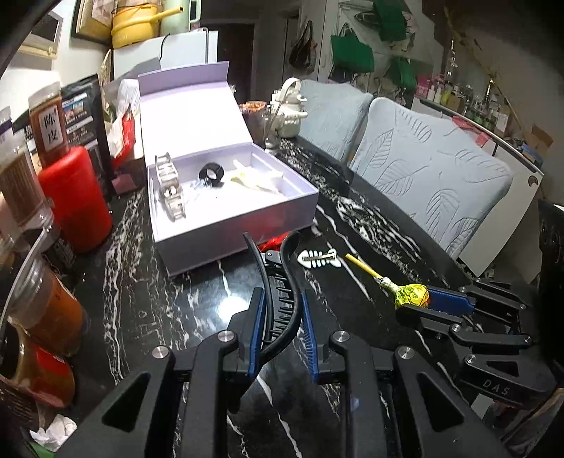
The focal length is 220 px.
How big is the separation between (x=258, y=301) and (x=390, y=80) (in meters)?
2.683

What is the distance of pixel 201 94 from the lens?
0.400 meters

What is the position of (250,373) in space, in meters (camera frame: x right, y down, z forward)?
(-0.011, 0.048, 0.065)

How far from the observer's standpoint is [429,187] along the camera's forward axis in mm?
433

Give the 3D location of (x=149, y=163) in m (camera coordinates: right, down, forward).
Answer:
(-0.244, -0.139, 0.331)

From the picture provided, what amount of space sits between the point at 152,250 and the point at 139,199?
158 mm

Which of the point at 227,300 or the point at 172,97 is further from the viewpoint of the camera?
the point at 172,97

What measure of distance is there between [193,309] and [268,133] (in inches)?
16.47

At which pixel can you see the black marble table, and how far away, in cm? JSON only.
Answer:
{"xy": [158, 299], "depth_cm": 21.6}

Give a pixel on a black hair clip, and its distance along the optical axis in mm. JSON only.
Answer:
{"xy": [280, 282], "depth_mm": 120}

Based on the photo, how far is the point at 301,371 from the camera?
0.176 m

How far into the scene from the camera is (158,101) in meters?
0.357

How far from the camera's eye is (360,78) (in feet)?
5.191

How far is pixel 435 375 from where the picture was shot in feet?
0.160

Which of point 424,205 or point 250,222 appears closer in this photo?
point 250,222

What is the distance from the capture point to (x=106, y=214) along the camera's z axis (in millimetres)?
270

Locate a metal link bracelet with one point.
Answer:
(169,187)

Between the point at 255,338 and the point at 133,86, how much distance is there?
0.648m

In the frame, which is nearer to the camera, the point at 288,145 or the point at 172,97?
the point at 172,97

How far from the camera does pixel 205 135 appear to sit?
0.383 metres
